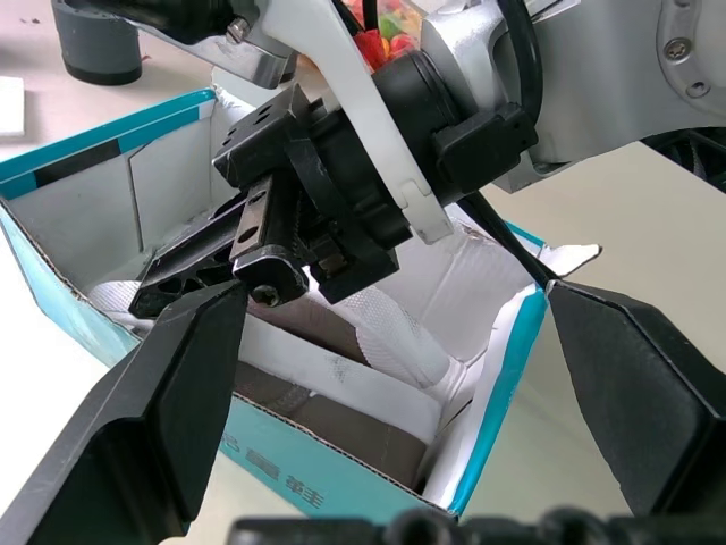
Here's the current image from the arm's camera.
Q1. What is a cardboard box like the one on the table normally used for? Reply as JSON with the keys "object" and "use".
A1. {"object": "cardboard box", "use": "storing and carrying items"}

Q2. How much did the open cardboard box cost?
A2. Can't tell from the photo.

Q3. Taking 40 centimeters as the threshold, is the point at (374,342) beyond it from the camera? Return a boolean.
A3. false

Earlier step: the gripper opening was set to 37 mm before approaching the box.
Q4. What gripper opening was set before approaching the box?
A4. 37 mm

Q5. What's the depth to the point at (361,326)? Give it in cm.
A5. 22.8 centimeters

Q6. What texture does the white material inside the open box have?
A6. It has a fine mesh-like texture.

